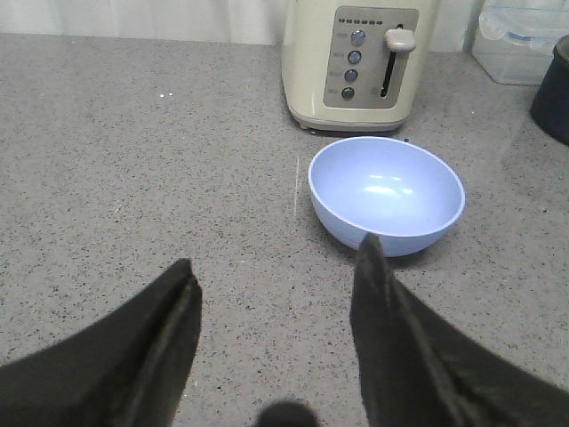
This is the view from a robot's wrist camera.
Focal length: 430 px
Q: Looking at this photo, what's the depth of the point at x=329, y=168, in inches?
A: 16.4
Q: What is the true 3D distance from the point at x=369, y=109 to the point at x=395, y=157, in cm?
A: 8.7
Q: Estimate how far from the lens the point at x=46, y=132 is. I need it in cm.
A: 50.0
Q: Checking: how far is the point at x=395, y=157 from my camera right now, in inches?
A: 17.0
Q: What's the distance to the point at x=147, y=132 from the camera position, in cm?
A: 51.1
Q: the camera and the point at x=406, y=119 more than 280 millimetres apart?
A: Yes
